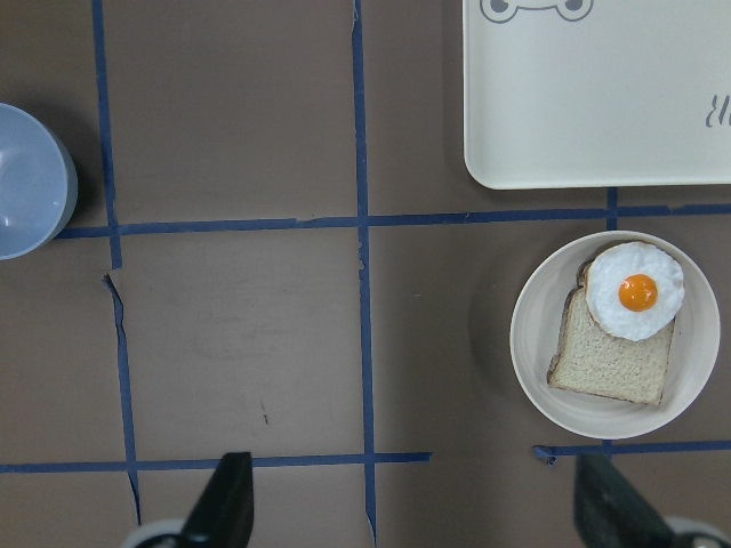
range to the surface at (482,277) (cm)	52.1
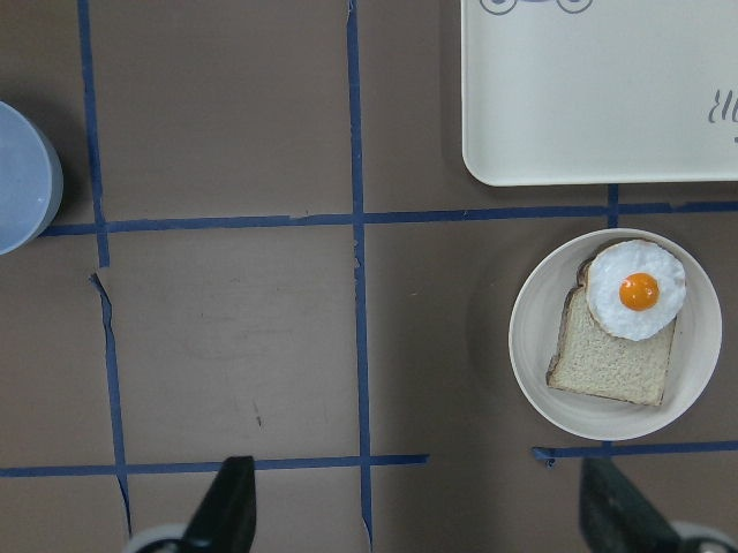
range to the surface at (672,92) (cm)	49.4
